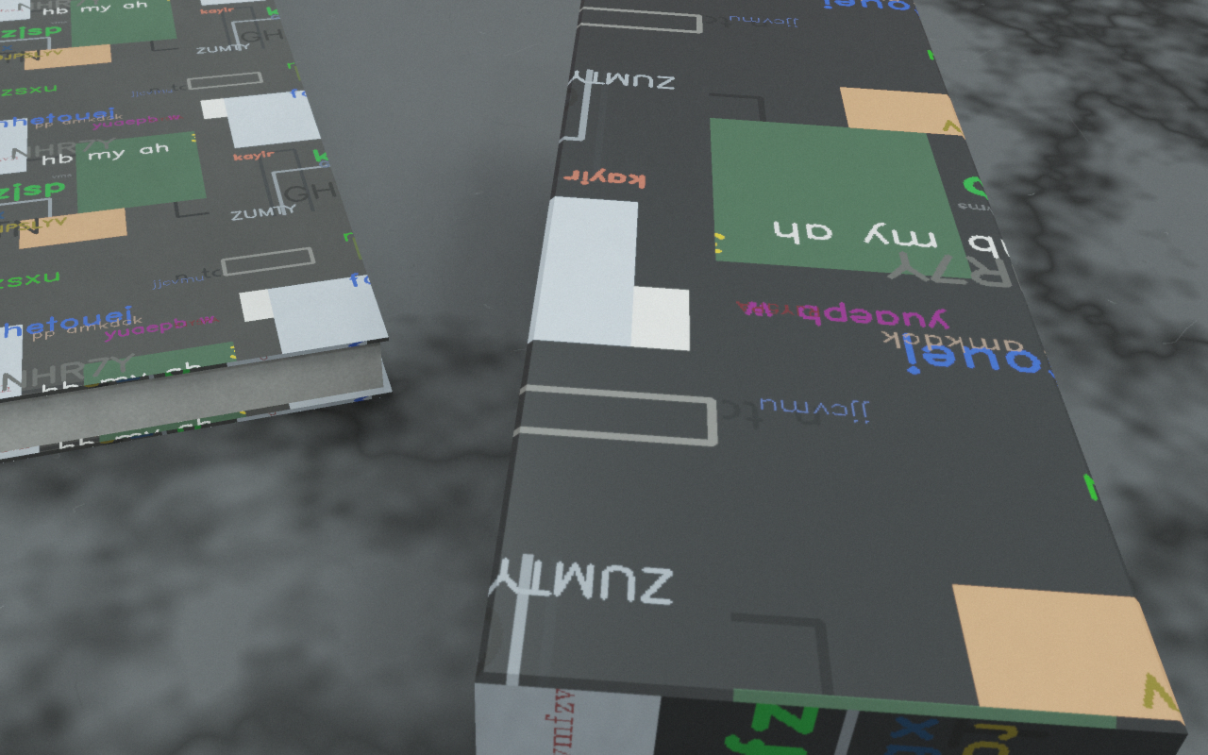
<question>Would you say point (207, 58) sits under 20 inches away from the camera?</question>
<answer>yes</answer>
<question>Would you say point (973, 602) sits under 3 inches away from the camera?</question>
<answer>no</answer>
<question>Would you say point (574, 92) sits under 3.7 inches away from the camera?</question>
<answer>no</answer>
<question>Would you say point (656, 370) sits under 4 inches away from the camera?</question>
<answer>no</answer>
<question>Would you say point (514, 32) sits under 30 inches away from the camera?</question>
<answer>yes</answer>
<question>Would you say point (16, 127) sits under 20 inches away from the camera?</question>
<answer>yes</answer>
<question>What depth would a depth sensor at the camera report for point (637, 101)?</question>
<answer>about 8.5 inches</answer>
